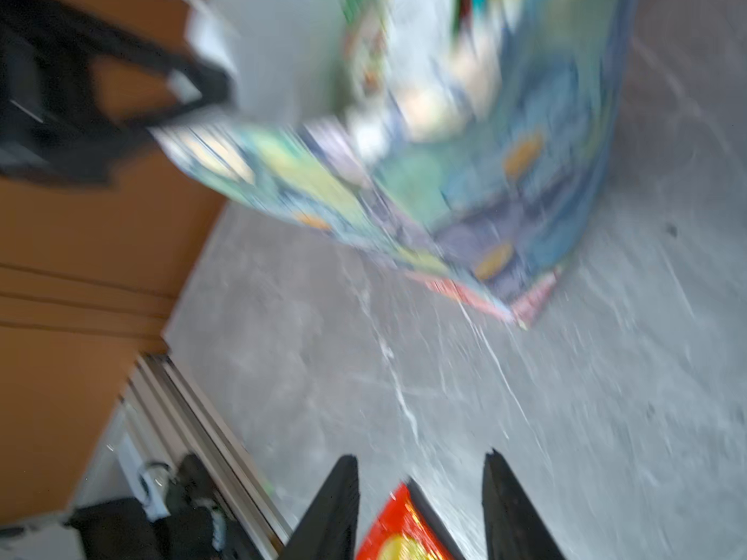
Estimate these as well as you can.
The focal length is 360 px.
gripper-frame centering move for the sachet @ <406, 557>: left by 1.3 cm / down by 26.1 cm
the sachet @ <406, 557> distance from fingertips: 28.5 cm
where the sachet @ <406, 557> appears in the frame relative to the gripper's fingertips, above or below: below
